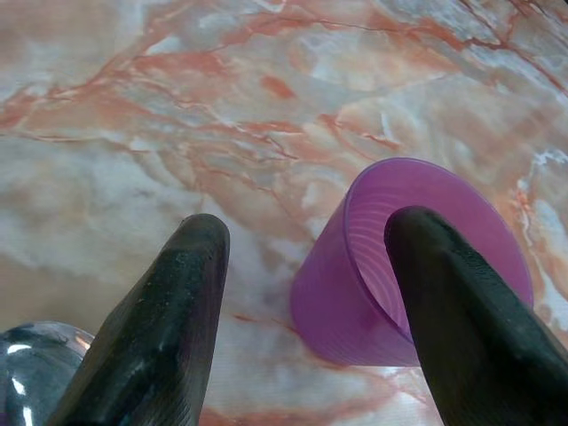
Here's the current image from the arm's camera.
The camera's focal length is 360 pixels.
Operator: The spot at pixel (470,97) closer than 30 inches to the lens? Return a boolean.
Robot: True
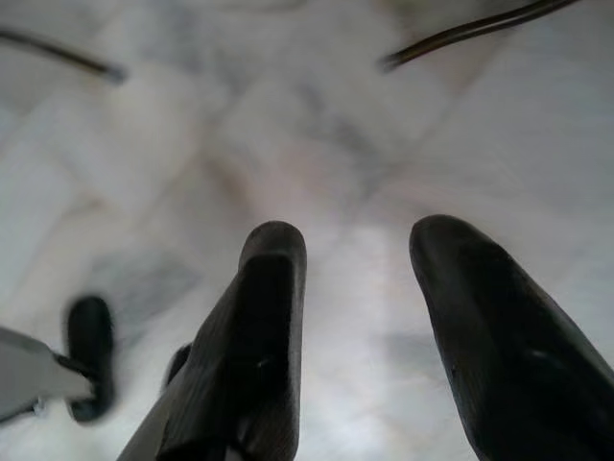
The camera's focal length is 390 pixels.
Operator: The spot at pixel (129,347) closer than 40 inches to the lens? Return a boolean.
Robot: True
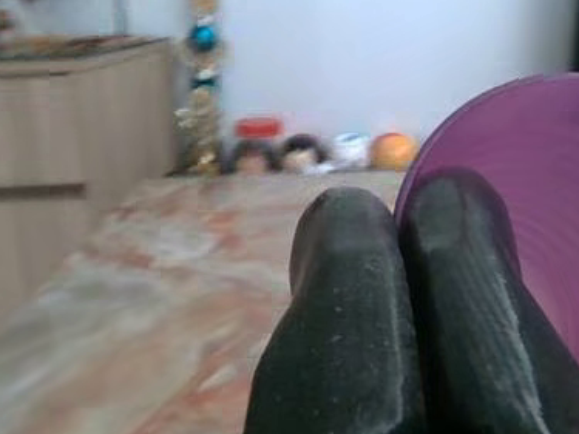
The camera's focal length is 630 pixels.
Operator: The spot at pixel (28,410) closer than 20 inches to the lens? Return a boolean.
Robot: True
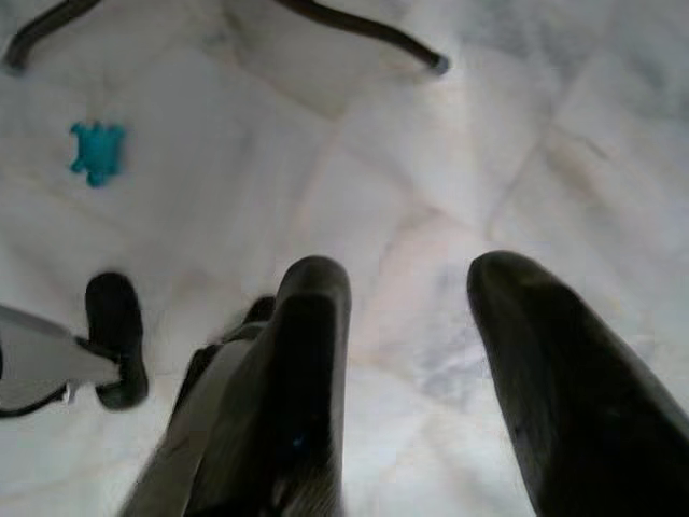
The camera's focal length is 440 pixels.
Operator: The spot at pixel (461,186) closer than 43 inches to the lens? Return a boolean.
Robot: True
